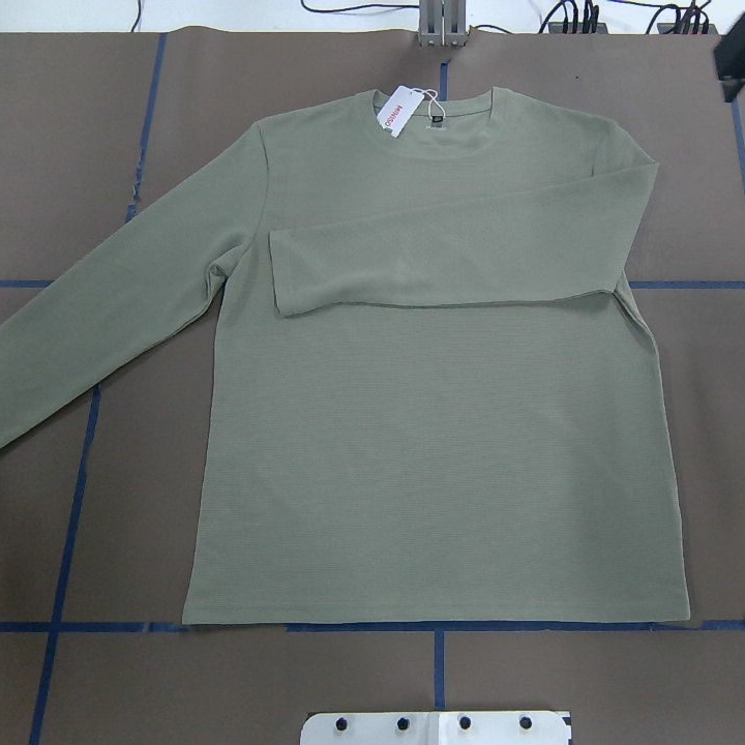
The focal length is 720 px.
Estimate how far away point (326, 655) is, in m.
0.74
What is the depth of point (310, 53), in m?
1.03
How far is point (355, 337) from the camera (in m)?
0.87
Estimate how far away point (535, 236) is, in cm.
92.0
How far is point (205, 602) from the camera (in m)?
0.75
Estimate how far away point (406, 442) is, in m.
0.82
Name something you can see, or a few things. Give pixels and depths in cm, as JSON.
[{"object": "aluminium frame post", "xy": [443, 23], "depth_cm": 99.0}, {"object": "white base plate", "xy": [375, 727], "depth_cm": 70.9}, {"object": "white hang tag", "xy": [401, 106], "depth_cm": 98.4}]
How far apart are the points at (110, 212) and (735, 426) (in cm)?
82.0
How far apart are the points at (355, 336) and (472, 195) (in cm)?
24.6
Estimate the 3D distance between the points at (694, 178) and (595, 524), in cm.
48.5
